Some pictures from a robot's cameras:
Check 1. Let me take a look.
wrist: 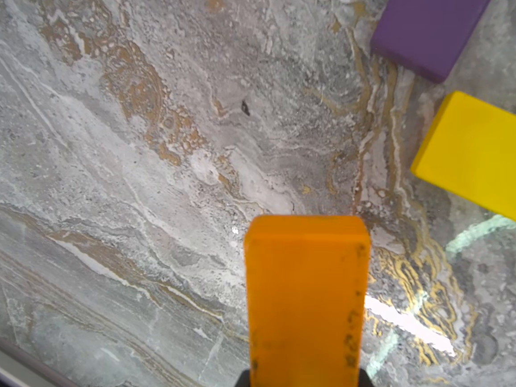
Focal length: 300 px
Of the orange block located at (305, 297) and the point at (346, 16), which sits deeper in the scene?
The point at (346, 16)
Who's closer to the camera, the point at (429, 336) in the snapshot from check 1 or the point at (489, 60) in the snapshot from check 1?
The point at (489, 60) in the snapshot from check 1
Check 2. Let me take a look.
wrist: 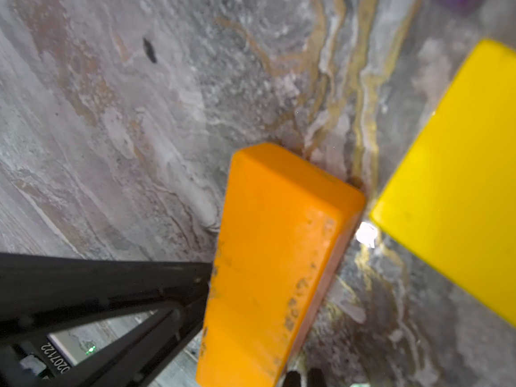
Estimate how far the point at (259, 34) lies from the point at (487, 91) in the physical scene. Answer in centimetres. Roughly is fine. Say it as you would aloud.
Five centimetres
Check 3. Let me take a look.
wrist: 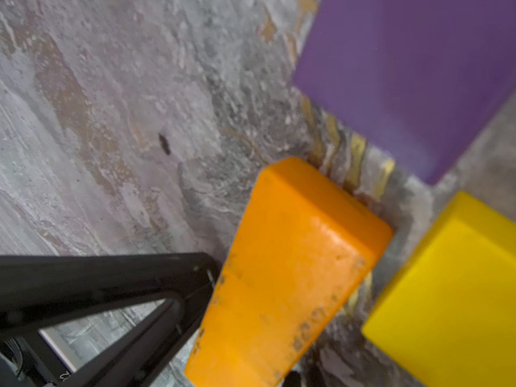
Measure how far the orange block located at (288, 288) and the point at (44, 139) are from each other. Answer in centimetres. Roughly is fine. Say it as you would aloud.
Fourteen centimetres
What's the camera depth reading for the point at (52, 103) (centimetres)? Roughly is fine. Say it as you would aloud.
Fourteen centimetres
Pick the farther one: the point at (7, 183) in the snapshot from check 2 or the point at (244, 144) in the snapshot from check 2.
The point at (7, 183) in the snapshot from check 2
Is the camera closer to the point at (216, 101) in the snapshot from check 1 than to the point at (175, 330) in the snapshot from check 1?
Yep
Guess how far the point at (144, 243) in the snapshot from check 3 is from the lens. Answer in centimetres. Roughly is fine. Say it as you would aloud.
Thirteen centimetres
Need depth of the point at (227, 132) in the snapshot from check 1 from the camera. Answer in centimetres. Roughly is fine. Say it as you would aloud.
Fourteen centimetres
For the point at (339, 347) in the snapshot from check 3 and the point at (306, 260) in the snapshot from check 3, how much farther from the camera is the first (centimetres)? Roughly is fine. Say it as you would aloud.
Two centimetres
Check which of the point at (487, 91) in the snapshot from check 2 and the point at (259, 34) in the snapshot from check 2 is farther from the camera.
The point at (259, 34) in the snapshot from check 2
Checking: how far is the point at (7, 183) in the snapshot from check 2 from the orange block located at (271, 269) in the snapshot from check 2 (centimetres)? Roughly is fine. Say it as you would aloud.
Nineteen centimetres
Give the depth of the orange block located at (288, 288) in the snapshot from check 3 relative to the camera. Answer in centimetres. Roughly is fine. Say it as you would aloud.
Seven centimetres
